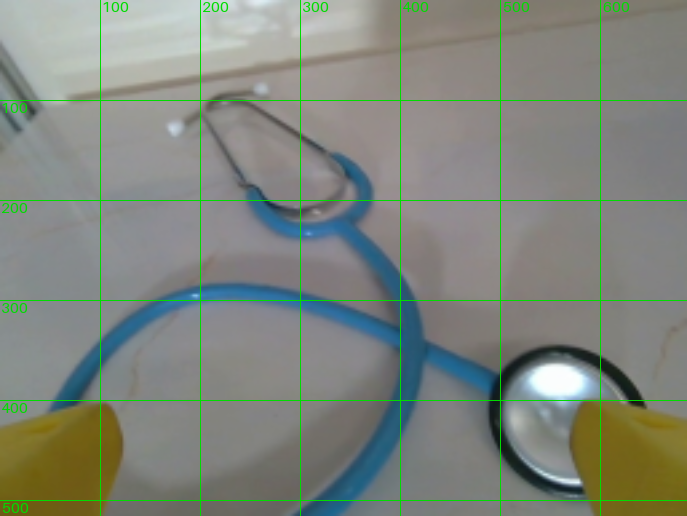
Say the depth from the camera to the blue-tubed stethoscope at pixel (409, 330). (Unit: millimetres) 178
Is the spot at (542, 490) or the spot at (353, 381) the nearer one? spot at (542, 490)
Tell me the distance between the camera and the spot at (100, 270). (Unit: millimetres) 242
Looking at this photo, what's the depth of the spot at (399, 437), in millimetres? 150
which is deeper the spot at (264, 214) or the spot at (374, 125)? spot at (374, 125)
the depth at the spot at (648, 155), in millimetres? 248
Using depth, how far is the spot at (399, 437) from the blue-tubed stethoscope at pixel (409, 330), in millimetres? 43
